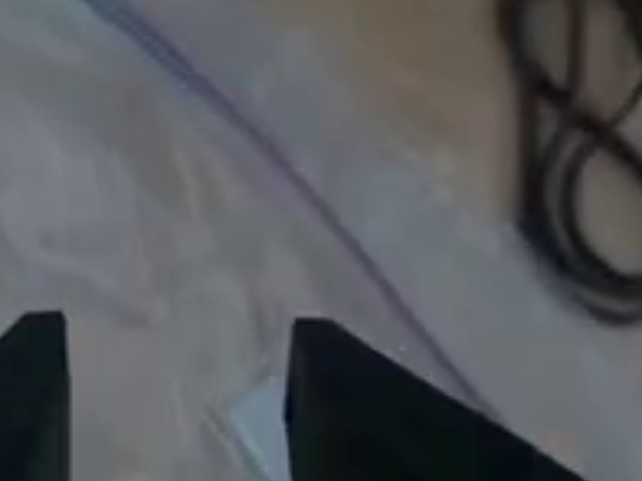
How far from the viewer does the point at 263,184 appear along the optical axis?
0.18 metres

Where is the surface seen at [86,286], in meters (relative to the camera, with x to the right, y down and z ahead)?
(-0.037, 0.007, 0.167)

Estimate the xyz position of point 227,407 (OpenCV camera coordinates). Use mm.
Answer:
(-15, 26, 170)

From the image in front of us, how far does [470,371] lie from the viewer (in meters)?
0.18

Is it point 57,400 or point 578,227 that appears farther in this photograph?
point 578,227

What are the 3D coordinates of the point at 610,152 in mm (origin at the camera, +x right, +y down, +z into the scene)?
(50, -16, 207)

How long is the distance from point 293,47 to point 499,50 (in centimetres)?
3.9

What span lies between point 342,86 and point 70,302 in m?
0.06

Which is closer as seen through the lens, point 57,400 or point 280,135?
point 57,400

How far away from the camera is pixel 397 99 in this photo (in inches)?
7.70

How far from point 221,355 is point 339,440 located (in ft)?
0.28

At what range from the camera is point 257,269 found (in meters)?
0.18

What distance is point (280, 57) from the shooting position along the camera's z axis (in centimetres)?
19.0

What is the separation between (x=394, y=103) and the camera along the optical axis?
0.640 feet

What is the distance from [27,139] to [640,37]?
0.12 metres

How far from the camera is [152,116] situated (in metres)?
0.18

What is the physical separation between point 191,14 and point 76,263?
0.165 feet

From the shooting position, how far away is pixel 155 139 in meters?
0.18

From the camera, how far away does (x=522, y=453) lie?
79mm
